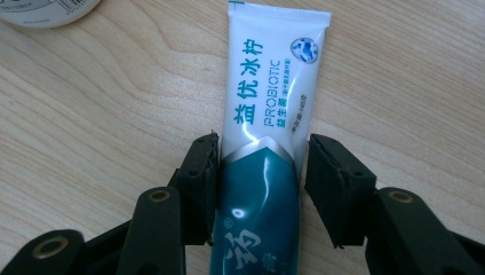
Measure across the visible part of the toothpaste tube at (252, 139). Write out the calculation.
Actual span ≈ 3.0 cm
Edge pixels: (222, 137), (305, 143)
Span in pixels = √((305 - 222)² + (143 - 137)²) = 83 px
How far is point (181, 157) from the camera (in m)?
0.114
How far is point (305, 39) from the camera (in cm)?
10.6
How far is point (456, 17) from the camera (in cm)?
11.7
